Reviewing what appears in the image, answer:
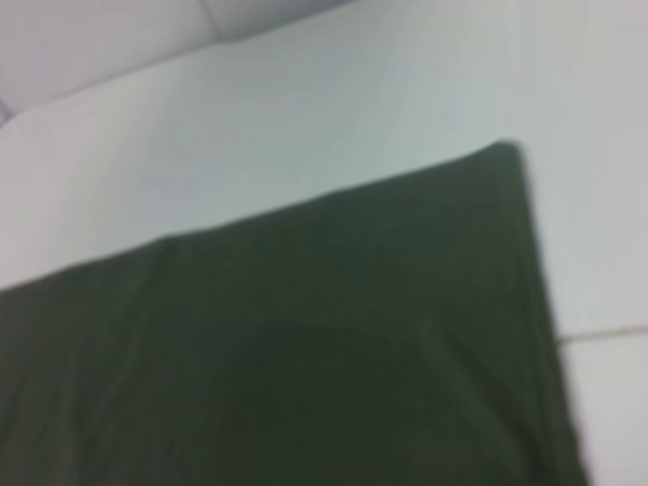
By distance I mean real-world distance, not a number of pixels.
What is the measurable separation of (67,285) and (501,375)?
389mm

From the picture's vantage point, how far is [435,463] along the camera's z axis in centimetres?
27.8

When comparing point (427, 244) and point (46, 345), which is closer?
point (427, 244)

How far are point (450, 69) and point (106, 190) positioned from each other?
14.54 inches

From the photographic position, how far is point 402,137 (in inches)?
19.63

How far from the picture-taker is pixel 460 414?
0.953 ft

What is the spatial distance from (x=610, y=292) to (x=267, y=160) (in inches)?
13.15

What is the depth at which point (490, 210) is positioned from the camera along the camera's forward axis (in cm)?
39.1

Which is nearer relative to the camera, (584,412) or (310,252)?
(584,412)

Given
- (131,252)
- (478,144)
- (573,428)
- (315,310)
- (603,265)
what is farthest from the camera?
(131,252)

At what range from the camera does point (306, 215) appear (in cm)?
47.0

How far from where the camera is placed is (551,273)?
13.11 inches

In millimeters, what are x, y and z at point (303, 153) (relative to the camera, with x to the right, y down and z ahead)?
(-24, -82, 545)

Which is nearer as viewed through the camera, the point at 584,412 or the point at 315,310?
the point at 584,412

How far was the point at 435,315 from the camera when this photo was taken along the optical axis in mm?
343

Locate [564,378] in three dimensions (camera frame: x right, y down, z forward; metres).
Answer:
(0.108, 0.061, 0.284)

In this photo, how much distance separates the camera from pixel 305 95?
63.6 cm

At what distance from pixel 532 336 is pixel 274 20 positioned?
64.6 centimetres

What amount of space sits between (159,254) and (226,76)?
0.336 m

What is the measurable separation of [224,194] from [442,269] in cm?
24.7

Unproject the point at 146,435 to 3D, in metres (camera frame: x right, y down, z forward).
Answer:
(-0.107, 0.111, 0.362)

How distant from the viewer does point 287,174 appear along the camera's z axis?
1.729 ft

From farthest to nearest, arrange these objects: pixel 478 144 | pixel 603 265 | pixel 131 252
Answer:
pixel 131 252, pixel 478 144, pixel 603 265
